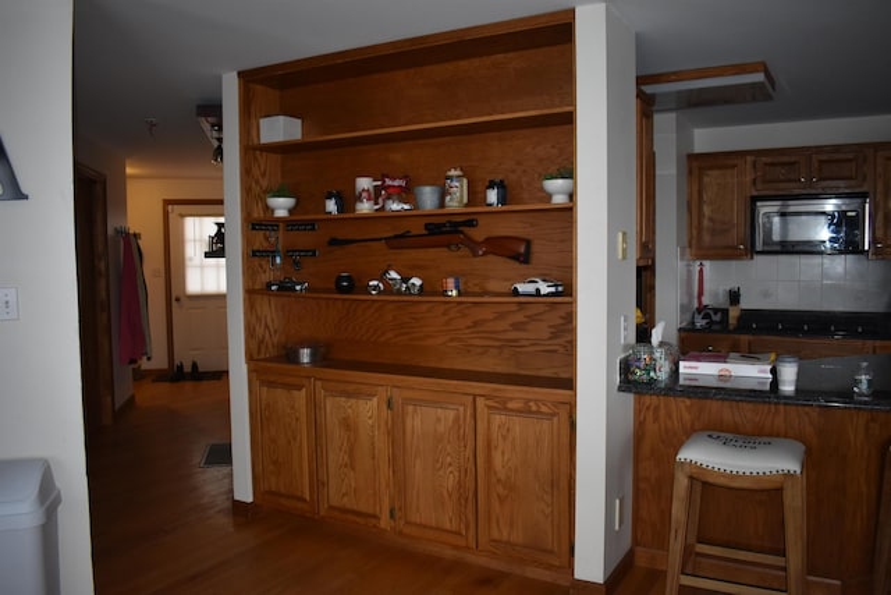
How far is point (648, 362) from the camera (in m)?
3.04
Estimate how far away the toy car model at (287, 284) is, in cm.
375.4
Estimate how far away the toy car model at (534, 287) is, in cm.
305.7
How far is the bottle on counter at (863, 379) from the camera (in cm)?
274.2
